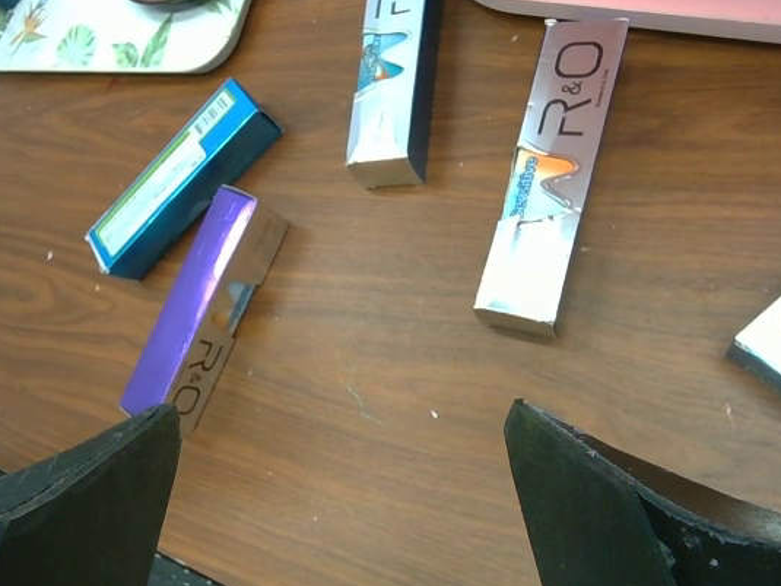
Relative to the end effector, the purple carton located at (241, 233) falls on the left.
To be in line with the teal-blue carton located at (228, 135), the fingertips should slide 9.2 centimetres to the left.
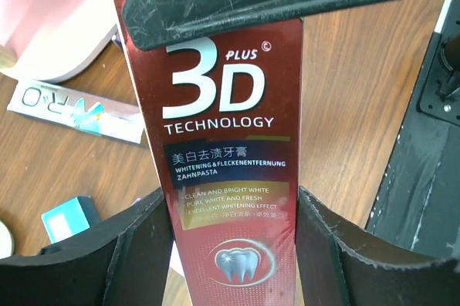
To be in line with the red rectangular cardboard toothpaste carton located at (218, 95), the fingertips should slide 0.3 centimetres to the left.
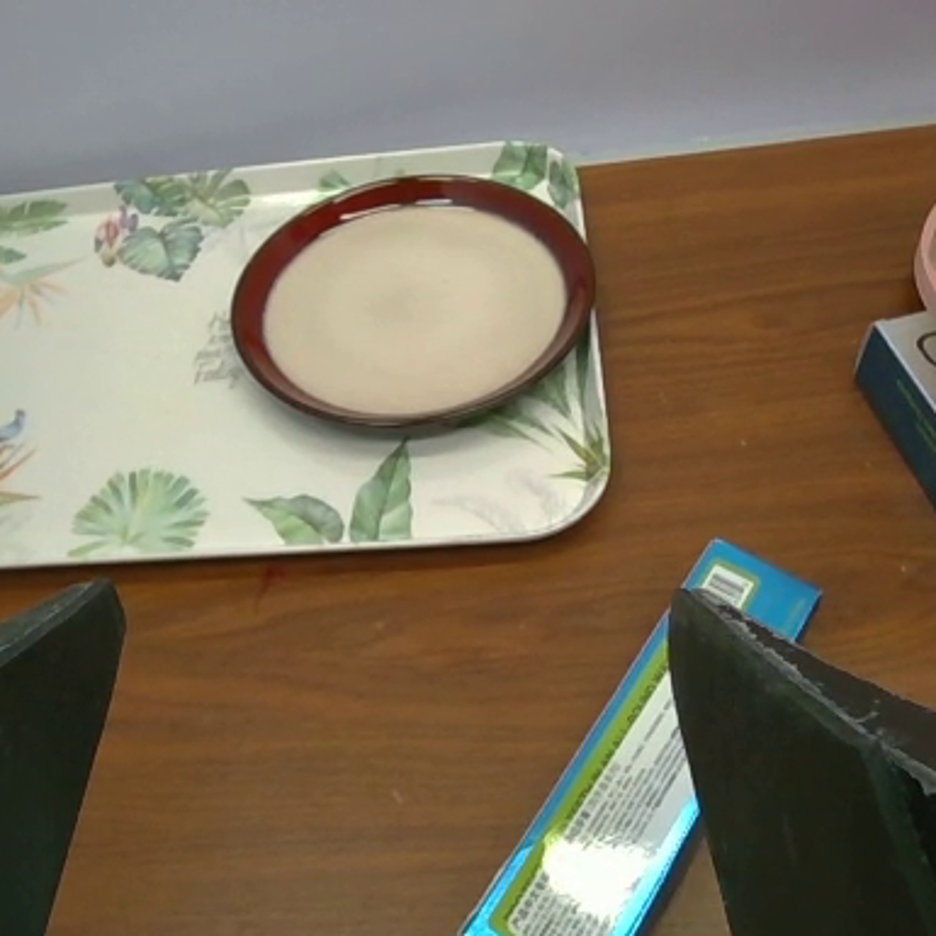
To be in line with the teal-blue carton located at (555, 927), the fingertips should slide 4.5 centimetres to the right.
